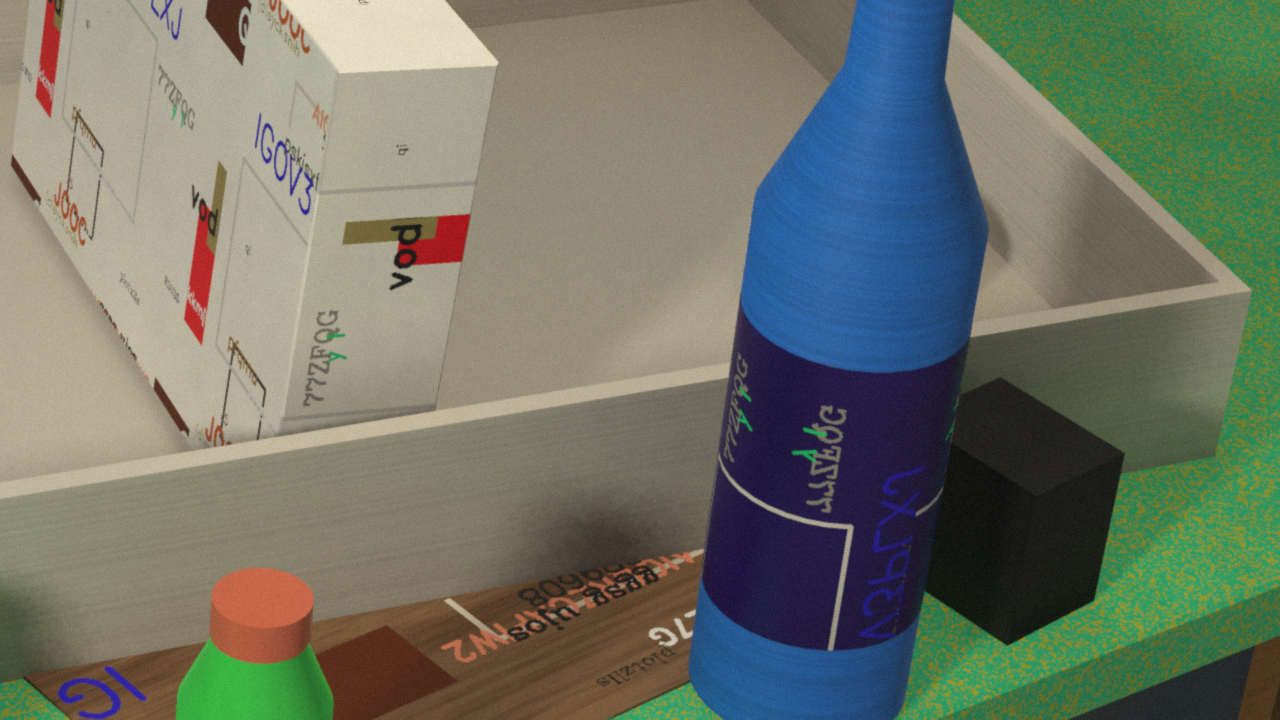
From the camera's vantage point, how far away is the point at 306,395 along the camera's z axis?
4.376 ft

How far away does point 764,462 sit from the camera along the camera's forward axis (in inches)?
49.81

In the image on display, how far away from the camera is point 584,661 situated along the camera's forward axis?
1341 millimetres

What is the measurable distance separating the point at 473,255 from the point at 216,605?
44.2 centimetres

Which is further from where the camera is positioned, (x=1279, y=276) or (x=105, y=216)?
(x=1279, y=276)

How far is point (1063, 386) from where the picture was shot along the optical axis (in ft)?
4.733

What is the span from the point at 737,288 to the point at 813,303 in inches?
13.18

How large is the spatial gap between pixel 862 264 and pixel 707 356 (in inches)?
11.96

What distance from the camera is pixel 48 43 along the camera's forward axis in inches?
59.83

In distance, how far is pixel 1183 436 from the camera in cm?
148.5

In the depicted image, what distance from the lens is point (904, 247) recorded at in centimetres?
121.6

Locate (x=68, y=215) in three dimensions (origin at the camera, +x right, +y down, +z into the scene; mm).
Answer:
(-222, -56, 1514)

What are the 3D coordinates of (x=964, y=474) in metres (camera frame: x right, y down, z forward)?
(0.114, 0.040, 1.367)

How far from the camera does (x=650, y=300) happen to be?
1546mm

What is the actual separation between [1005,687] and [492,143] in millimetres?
398

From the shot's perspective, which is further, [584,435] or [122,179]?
[122,179]

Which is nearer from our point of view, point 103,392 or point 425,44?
point 425,44
